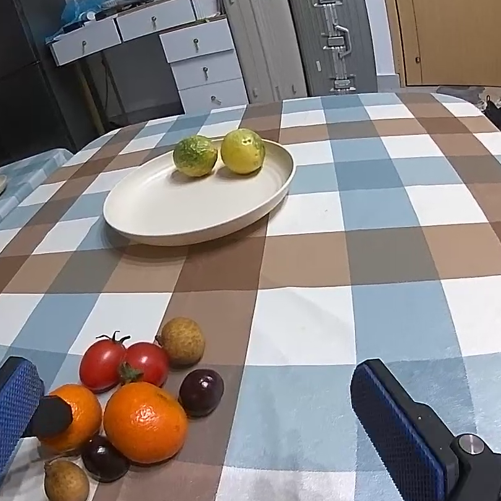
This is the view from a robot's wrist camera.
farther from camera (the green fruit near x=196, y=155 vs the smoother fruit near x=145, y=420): green fruit
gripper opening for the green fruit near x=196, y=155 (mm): 48
